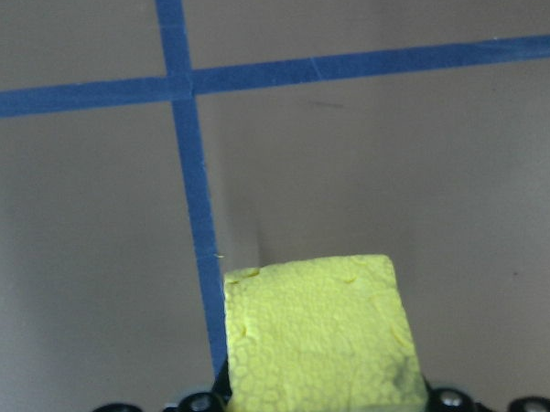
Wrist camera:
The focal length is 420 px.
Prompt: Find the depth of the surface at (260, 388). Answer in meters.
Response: The camera is 0.125 meters from the surface at (260, 388).

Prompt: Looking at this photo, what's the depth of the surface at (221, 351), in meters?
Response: It's about 0.207 meters away.

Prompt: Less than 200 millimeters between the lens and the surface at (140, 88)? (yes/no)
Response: Yes.

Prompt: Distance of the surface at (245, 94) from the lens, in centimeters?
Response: The surface at (245, 94) sits about 17.5 centimeters away.

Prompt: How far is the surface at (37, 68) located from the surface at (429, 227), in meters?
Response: About 0.181 meters.

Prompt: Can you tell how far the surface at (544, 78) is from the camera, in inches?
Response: About 7.3 inches.

